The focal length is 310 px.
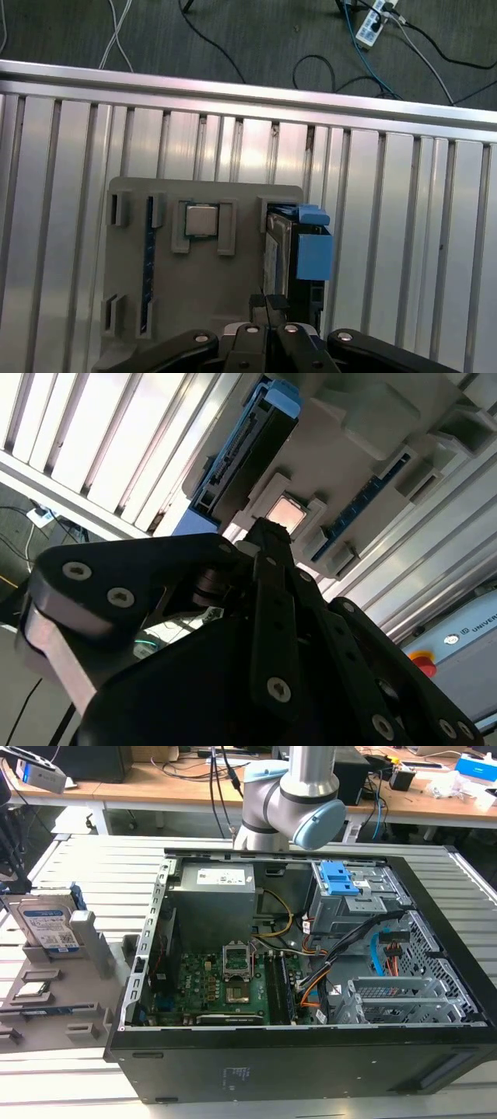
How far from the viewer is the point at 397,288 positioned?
1.110ft

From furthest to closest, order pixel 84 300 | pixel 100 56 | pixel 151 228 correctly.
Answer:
1. pixel 100 56
2. pixel 84 300
3. pixel 151 228

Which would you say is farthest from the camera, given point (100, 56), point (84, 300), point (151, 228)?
point (100, 56)

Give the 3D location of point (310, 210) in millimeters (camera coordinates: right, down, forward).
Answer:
(37, 12, 178)

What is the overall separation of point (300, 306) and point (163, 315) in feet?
0.641

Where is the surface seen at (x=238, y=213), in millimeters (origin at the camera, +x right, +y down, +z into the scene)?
(-8, 24, 325)

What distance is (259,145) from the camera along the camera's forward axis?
1.111 ft

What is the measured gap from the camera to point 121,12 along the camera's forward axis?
1.185 meters

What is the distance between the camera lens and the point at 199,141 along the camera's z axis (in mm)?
344

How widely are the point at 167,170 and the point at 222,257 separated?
111 millimetres

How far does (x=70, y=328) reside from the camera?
33.3 centimetres

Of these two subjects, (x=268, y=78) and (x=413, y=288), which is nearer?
(x=413, y=288)

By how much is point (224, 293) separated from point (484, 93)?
139.2cm

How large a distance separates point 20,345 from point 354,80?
124.1 cm

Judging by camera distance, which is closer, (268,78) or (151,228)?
(151,228)

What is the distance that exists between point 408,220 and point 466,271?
8.7 cm

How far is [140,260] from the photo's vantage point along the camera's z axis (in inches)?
12.73

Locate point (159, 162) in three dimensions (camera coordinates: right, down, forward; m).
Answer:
(-0.096, -0.031, 0.338)

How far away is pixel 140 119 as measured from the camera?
1.102 feet

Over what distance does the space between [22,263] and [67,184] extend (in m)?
0.100

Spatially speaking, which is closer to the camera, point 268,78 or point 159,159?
point 159,159

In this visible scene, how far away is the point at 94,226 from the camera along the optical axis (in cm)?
33.3

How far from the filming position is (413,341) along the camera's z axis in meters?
0.337
